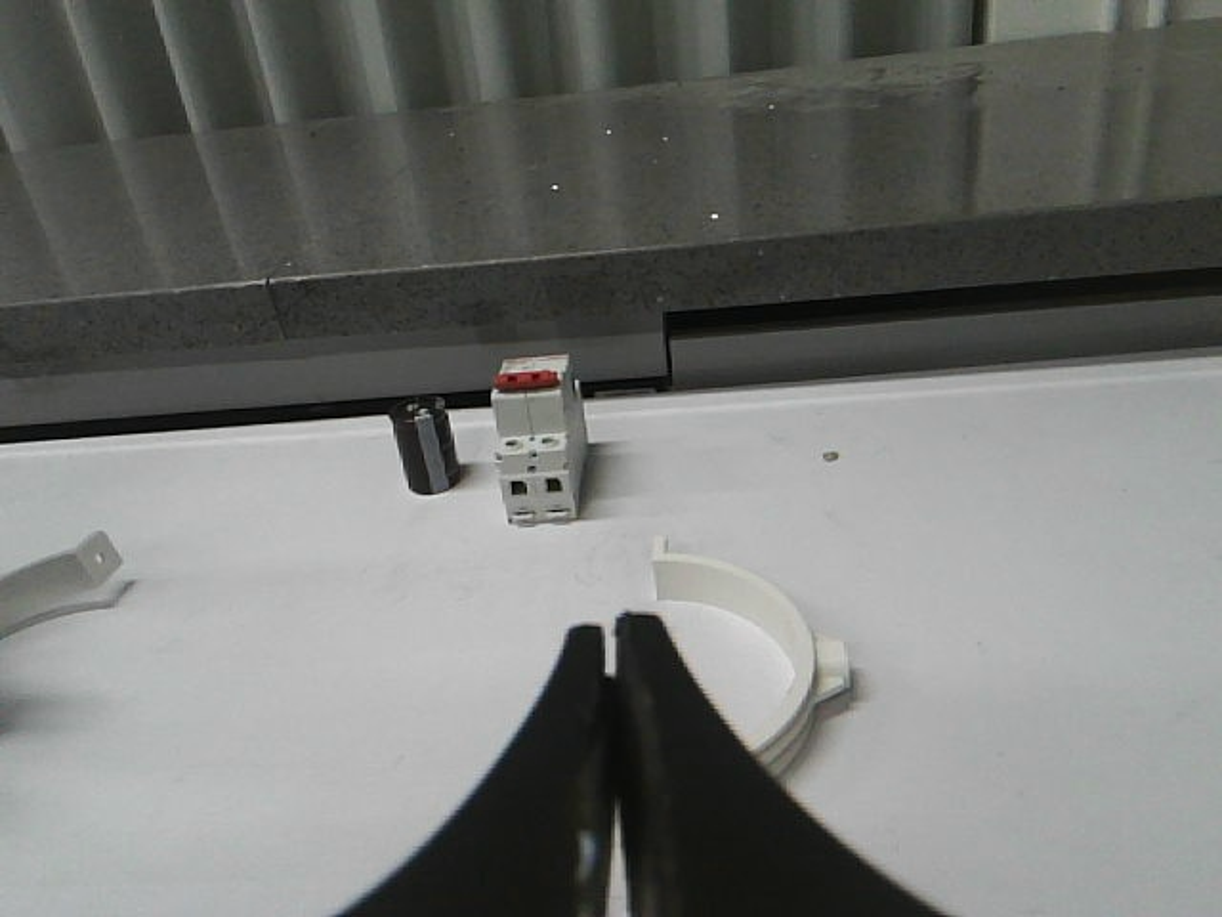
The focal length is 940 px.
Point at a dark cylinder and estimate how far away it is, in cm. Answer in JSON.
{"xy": [417, 419], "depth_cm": 48.5}
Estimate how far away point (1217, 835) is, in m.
0.278
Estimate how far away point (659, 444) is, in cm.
52.3
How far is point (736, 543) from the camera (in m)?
0.435
